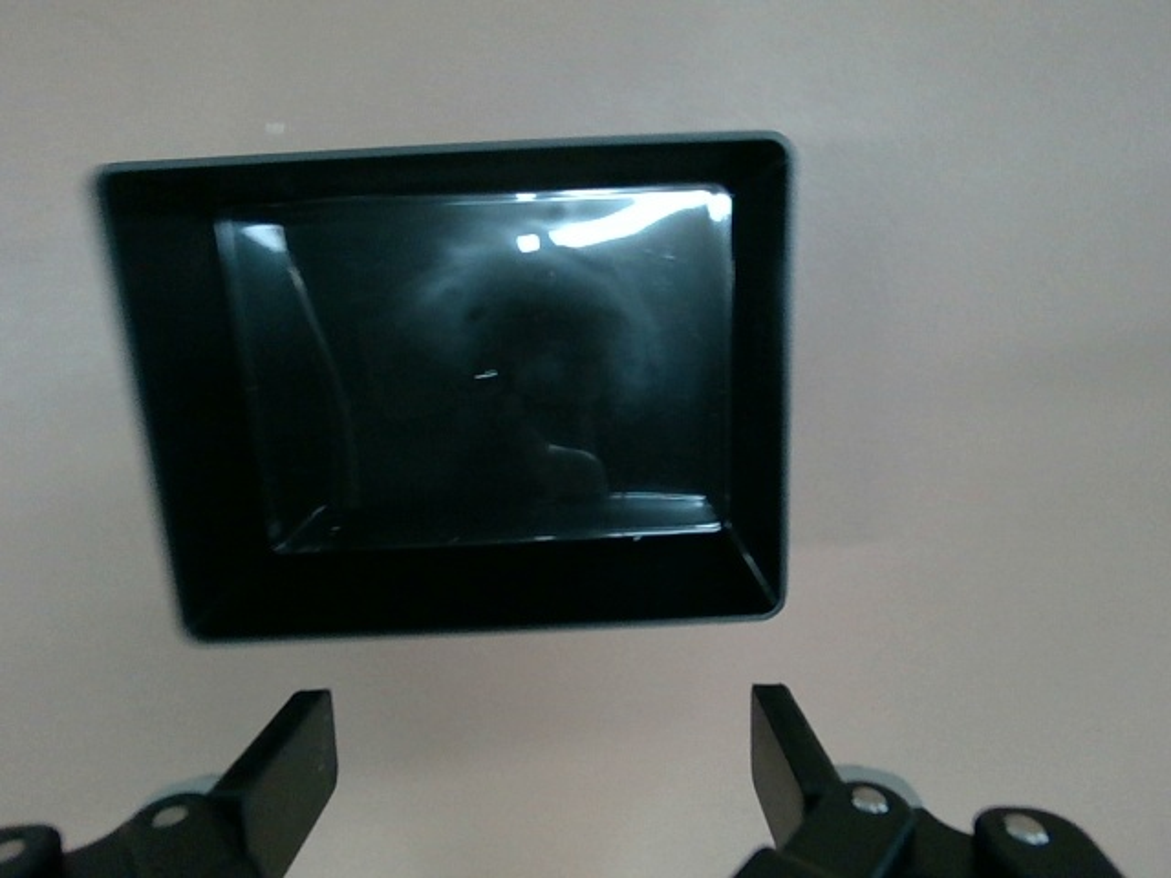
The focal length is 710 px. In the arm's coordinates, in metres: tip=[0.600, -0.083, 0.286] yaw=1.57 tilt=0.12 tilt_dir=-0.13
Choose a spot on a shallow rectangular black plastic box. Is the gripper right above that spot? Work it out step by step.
Shallow rectangular black plastic box: pixel (465, 388)
Spot straight below the gripper: (575, 425)
Error right in the image ≈ -0.069 m
Error up in the image ≈ 0.025 m
Image right, in the arm's axes = (cos(yaw), sin(yaw)) = (cos(1.57), sin(1.57)) = (0.001, 1.000)
Image up, in the arm's axes = (-sin(yaw), cos(yaw)) = (-1.000, 0.001)
Move = error right * image right + error up * image up = -0.069 * (0.001, 1.000) + 0.025 * (-1.000, 0.001) = (-0.025, -0.069) m
New position = tip + move = (0.600, -0.083) + (-0.025, -0.069) = (0.575, -0.152) m
Length of the move = sqrt((-0.025)^2 + (-0.069)^2) = 0.073 m
Lined up (within 0.02 m)? 0.073 >= 0.02, so no
